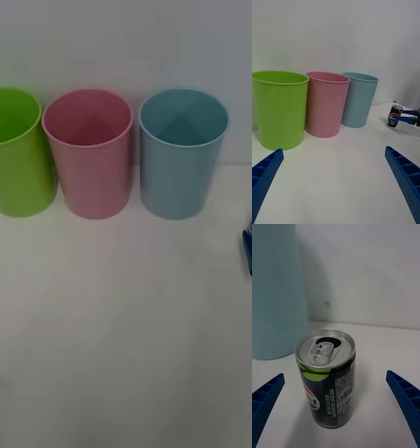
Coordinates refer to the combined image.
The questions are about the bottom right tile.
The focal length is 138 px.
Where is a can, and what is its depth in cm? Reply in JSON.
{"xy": [327, 378], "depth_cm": 10.4}
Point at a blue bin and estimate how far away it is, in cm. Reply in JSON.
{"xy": [277, 293], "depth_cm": 20.2}
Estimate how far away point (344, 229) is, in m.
0.251
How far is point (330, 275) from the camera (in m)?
0.303
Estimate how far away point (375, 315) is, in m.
0.327
